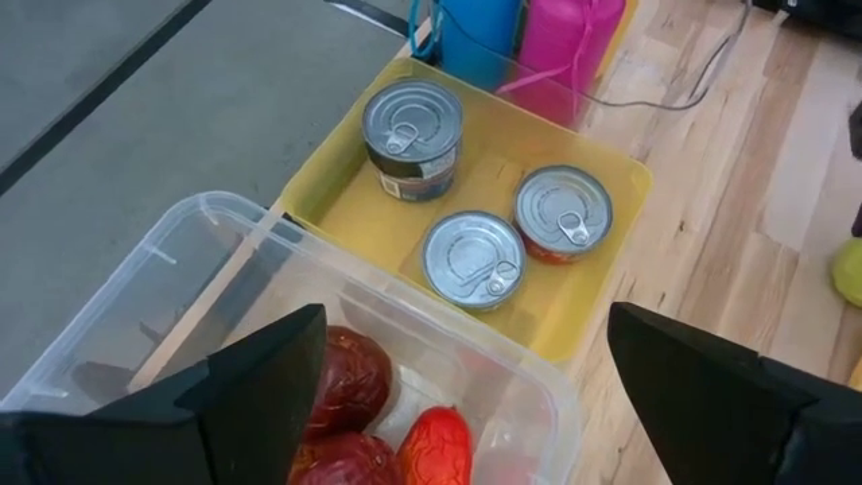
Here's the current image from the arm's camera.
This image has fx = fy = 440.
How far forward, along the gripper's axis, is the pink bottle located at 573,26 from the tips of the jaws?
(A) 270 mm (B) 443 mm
A
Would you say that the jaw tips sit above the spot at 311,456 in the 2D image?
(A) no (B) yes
B
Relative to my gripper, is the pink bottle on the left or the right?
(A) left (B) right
B
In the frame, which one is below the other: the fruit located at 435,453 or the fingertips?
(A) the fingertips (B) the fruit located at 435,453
B
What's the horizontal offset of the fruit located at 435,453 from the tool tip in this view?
Left: 9 mm.
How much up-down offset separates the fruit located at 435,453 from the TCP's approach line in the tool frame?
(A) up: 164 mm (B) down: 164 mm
B
